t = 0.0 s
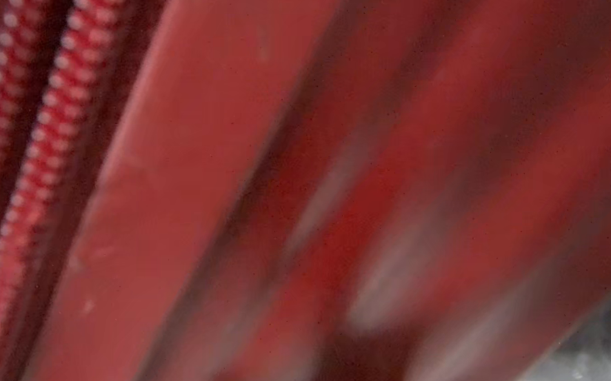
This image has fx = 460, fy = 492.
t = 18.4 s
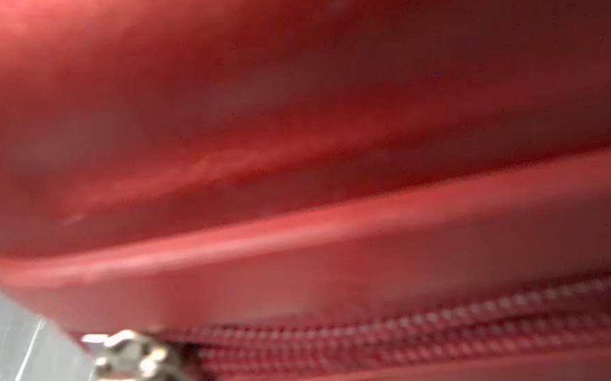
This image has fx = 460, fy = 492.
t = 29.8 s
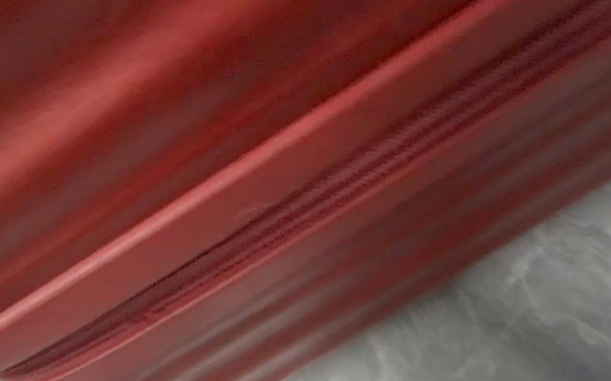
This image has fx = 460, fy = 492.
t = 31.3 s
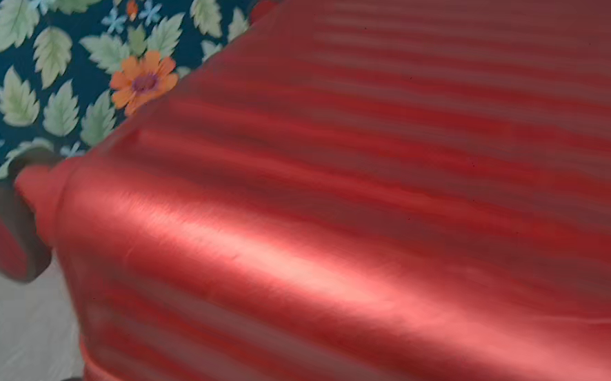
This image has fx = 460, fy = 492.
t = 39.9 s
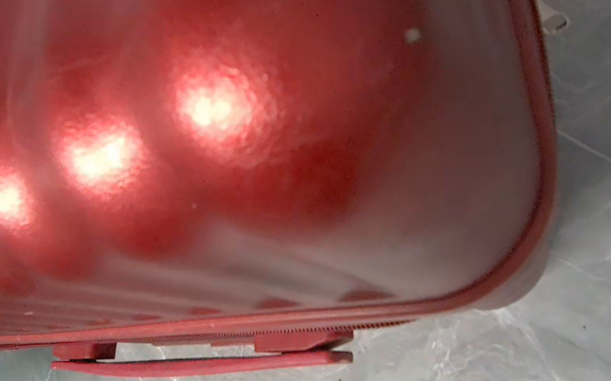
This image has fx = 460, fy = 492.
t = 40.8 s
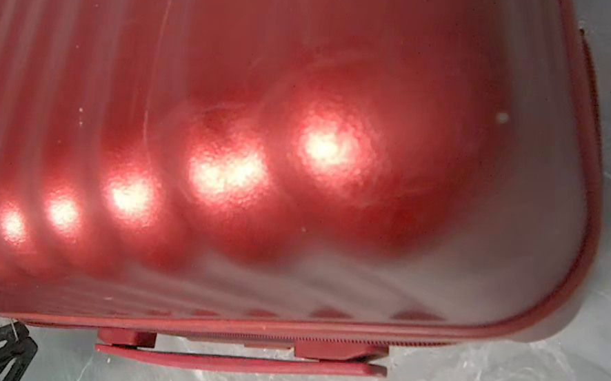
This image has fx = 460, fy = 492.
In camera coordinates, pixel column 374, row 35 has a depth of 0.077 m.
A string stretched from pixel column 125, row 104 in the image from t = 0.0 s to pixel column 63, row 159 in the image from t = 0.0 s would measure 0.009 m.
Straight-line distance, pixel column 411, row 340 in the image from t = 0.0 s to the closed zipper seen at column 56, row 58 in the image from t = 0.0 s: 0.071 m.
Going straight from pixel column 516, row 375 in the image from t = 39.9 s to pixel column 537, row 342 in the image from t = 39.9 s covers 0.019 m.
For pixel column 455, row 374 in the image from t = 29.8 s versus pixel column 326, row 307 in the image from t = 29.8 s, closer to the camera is pixel column 326, row 307 in the image from t = 29.8 s.
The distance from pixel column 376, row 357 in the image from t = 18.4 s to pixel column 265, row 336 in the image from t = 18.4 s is 0.018 m.
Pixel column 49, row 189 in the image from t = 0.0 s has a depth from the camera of 0.050 m.
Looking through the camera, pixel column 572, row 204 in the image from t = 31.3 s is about 0.183 m away.
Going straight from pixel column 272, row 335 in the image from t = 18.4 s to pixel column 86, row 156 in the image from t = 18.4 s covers 0.042 m.
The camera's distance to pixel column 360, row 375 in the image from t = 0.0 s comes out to 0.088 m.
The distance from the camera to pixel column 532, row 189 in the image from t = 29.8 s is 0.167 m.
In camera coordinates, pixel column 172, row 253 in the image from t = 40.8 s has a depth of 0.104 m.
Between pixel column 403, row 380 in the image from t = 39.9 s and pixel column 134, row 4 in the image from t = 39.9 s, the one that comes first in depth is pixel column 134, row 4 in the image from t = 39.9 s.
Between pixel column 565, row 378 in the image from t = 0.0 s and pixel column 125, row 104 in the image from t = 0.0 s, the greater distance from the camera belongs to pixel column 565, row 378 in the image from t = 0.0 s.
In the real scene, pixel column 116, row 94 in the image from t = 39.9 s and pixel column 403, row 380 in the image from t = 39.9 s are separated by 0.264 m, point to point.
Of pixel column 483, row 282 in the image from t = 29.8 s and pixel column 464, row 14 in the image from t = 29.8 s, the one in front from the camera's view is pixel column 464, row 14 in the image from t = 29.8 s.
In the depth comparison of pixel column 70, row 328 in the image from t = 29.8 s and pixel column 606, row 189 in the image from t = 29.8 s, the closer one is pixel column 70, row 328 in the image from t = 29.8 s.
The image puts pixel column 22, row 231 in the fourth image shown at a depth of 0.219 m.
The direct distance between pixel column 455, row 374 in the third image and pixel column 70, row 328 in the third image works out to 0.167 m.
